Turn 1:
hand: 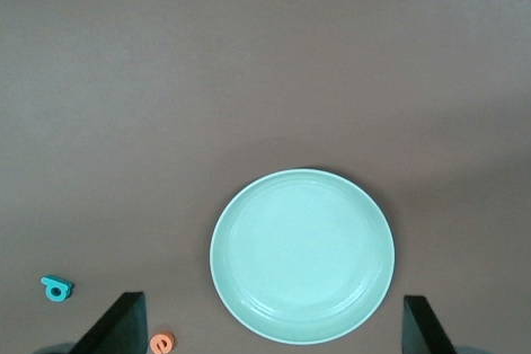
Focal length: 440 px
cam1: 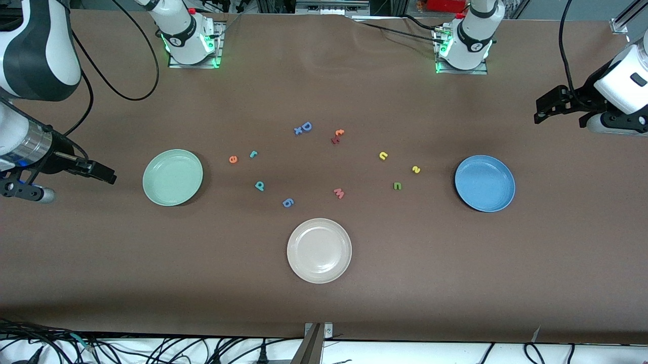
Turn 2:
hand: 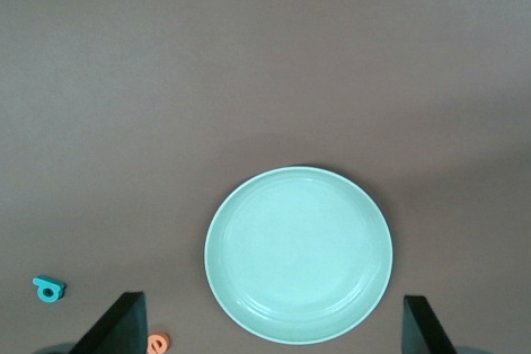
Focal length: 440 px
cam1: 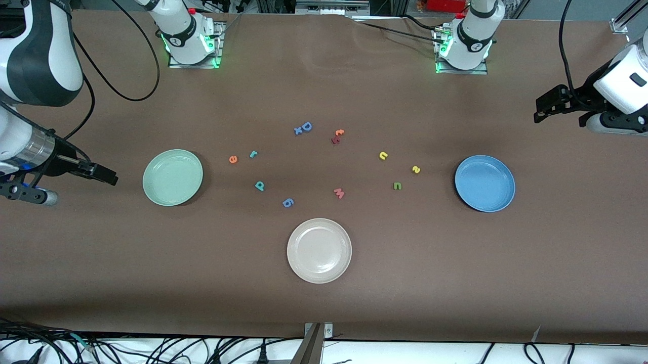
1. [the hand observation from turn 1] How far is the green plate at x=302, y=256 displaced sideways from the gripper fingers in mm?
right 9 mm
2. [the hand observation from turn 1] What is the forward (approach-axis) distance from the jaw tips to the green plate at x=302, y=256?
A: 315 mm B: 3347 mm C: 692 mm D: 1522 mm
A
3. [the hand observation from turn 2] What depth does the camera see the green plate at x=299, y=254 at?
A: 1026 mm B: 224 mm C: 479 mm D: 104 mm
C
